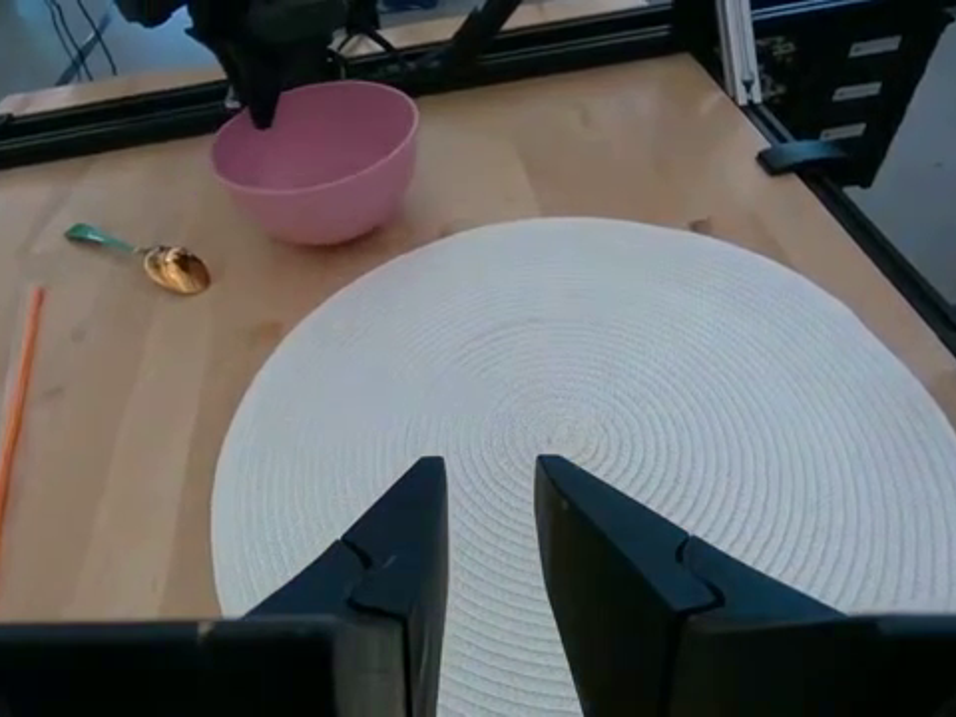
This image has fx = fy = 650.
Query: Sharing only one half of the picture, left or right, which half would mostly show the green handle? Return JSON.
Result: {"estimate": "left"}
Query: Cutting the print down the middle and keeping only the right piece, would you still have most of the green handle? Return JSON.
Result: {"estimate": "no"}
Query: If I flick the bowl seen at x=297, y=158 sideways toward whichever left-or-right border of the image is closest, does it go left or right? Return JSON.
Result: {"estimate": "left"}
